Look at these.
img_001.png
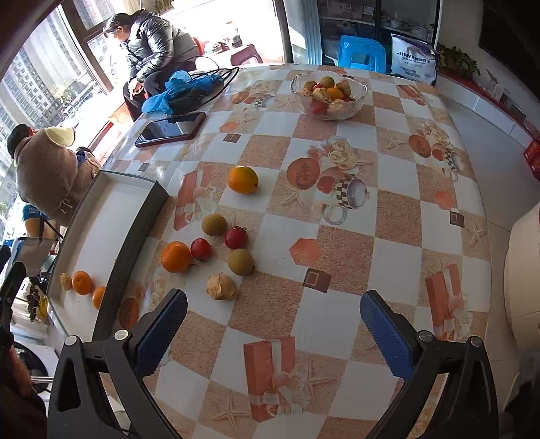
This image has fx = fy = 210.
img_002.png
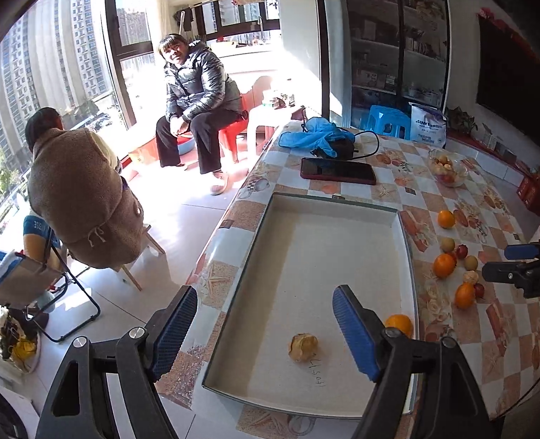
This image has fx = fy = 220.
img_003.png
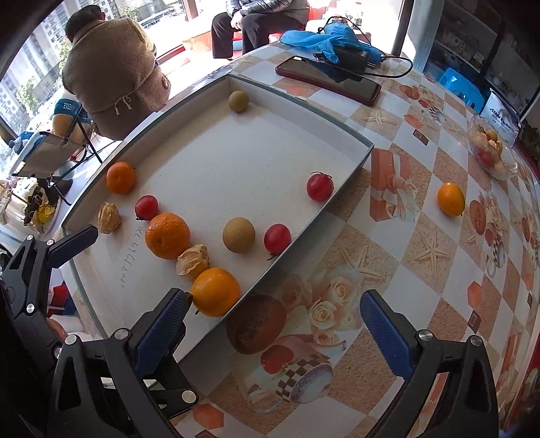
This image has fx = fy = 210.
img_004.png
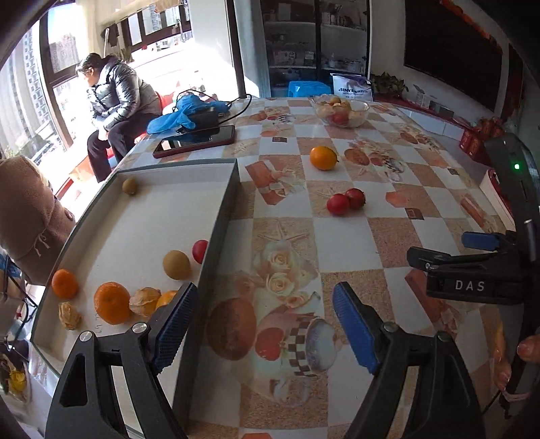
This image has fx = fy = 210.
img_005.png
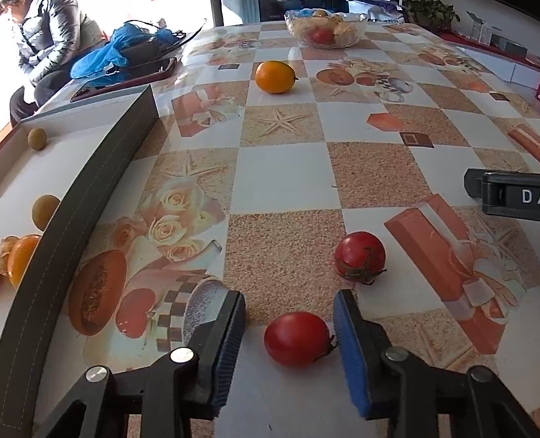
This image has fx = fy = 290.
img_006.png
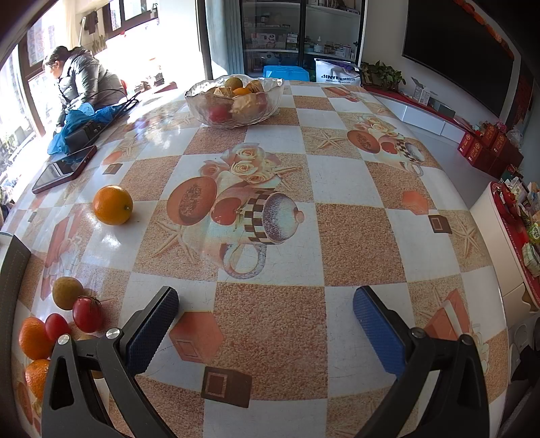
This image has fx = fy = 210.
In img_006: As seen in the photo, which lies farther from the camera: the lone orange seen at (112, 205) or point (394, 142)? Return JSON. {"value": "point (394, 142)"}
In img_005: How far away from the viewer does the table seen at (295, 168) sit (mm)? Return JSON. {"value_mm": 188}
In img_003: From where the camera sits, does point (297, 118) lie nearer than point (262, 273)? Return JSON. {"value": false}
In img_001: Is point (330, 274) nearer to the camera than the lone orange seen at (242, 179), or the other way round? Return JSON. {"value": "point (330, 274)"}
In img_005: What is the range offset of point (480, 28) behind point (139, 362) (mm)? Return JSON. {"value_mm": 1308}
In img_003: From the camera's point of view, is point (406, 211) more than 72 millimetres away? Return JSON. {"value": true}
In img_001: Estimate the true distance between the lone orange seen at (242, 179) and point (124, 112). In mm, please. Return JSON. {"value_mm": 1827}
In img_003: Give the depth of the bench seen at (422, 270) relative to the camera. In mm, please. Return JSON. {"value_mm": 156}
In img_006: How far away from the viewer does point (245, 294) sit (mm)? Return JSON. {"value_mm": 113}
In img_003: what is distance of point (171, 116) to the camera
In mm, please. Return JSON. {"value_mm": 204}
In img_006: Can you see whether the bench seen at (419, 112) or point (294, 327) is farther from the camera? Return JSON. {"value": "bench seen at (419, 112)"}
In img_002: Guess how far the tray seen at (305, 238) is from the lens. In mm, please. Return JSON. {"value_mm": 315}
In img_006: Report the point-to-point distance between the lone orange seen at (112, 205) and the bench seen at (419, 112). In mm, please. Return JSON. {"value_mm": 2178}
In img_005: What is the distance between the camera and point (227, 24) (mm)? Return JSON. {"value_mm": 1291}
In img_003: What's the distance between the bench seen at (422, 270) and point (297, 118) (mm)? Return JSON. {"value_mm": 201}
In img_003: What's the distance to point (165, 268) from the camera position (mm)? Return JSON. {"value_mm": 164}
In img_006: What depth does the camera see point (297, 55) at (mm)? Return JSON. {"value_mm": 1161}
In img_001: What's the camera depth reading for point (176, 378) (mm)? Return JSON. {"value_mm": 173}
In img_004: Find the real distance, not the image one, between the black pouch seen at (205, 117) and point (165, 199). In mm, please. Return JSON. {"value_mm": 231}
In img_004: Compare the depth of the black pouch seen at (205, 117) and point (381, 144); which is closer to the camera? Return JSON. {"value": "point (381, 144)"}
